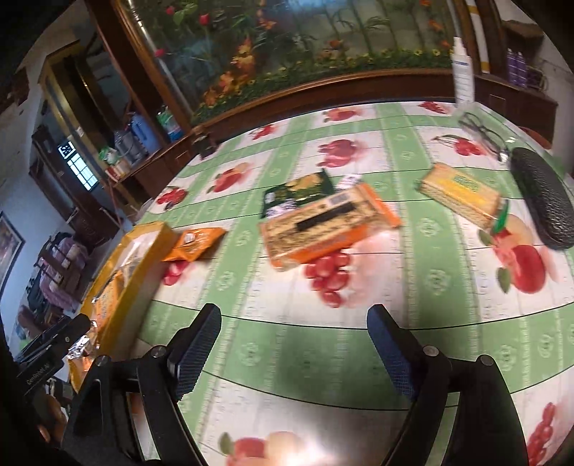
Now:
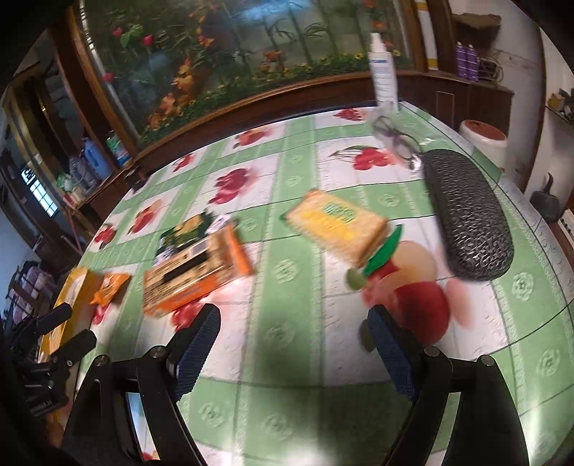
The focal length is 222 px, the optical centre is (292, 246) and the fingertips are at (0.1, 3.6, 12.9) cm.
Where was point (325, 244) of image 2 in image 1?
[458, 208]
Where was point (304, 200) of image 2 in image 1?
[433, 171]
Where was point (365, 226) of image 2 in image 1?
[489, 196]
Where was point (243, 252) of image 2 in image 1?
[385, 208]
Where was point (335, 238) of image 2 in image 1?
[470, 202]
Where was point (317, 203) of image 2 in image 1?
[446, 174]
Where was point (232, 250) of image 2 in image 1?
[377, 204]
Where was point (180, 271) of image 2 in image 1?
[320, 220]
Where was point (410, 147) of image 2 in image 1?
[495, 143]
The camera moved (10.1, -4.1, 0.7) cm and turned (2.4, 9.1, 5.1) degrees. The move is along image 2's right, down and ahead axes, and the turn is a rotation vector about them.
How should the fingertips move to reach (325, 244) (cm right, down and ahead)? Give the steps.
Same point in image 1: (458, 208)
Lens distortion: too large to triangulate
Estimated depth ≈ 18.3 cm
Right of the camera = (x - centre x) · depth / focal length = (325 - 292) · 18.3 / 222 = 2.7 cm
Down from the camera = (y - centre y) · depth / focal length = (244 - 246) · 18.3 / 222 = -0.2 cm
Offset = (right, down, depth) - fingertips = (2.7, -0.2, 18.3) - (0.1, 3.6, 12.9) = (2.6, -3.8, 5.4) cm
Is that point where the fingertips would close? no
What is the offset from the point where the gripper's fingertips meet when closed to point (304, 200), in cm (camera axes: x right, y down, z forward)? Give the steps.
Same point in image 1: (433, 171)
Lens distortion: too large to triangulate
Estimated depth ≈ 21.1 cm
Right of the camera = (x - centre x) · depth / focal length = (304 - 292) · 21.1 / 222 = 1.1 cm
Down from the camera = (y - centre y) · depth / focal length = (200 - 246) · 21.1 / 222 = -4.4 cm
Offset = (right, down, depth) - fingertips = (1.1, -4.4, 21.1) - (0.1, 3.6, 12.9) = (1.0, -8.0, 8.2) cm
Is that point where the fingertips would close? no
